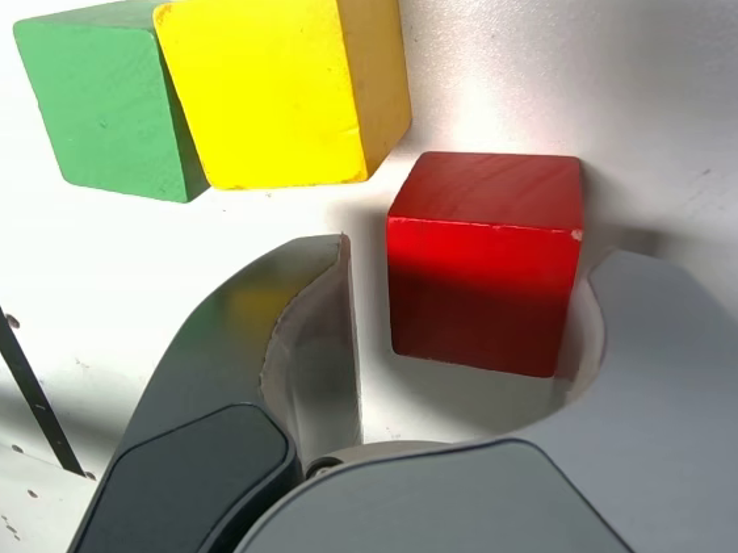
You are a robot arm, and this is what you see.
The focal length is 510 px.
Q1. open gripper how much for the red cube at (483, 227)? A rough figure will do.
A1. 0.04 meters

